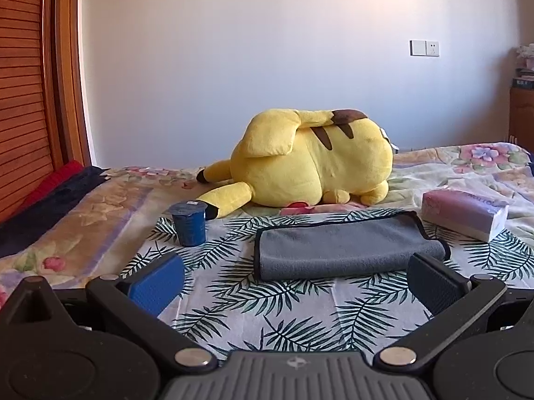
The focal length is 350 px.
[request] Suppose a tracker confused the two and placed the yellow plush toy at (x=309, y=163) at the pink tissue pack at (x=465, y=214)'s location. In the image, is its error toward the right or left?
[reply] right
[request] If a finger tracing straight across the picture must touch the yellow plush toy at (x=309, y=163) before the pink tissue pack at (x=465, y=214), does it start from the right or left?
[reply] left
